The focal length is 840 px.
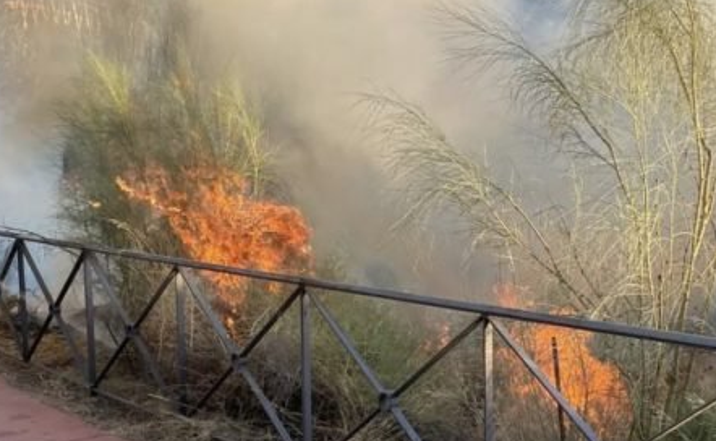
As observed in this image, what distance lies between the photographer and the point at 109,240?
5523 mm

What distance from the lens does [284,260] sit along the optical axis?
5.15 metres

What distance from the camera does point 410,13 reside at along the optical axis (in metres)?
7.12

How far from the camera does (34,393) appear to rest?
14.6 ft

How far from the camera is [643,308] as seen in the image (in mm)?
3512

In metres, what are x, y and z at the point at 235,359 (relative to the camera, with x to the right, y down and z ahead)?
(-0.52, 0.59, 3.60)

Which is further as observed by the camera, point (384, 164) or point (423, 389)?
point (384, 164)

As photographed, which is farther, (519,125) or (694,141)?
(519,125)

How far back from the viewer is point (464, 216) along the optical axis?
12.6 ft

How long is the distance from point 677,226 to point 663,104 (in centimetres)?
52

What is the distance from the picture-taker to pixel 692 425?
3383 mm

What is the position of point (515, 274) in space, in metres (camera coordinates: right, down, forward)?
(0.72, 0.24, 3.85)

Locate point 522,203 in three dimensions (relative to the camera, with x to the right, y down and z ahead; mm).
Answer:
(754, -80, 3882)

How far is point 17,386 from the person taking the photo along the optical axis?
4568 mm

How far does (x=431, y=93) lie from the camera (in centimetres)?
654

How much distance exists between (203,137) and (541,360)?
2807 mm

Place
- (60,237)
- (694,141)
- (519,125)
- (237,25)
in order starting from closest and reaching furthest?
(694,141) → (519,125) → (60,237) → (237,25)

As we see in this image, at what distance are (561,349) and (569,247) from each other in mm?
511

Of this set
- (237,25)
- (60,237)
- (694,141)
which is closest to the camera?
(694,141)

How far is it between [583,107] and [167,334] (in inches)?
99.2

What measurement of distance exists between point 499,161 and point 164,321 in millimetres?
2017

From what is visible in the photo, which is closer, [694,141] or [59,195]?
[694,141]

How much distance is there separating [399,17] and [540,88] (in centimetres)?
365
